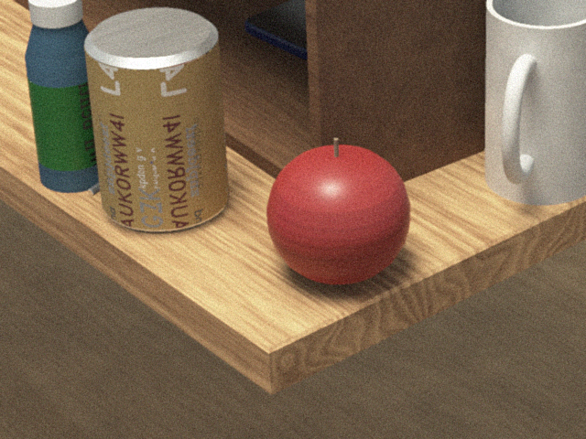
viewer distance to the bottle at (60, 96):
42.6 in.
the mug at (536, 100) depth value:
41.1 in.
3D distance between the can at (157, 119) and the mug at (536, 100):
8.2 in.
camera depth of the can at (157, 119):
40.5 in.
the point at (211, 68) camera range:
40.8 in.
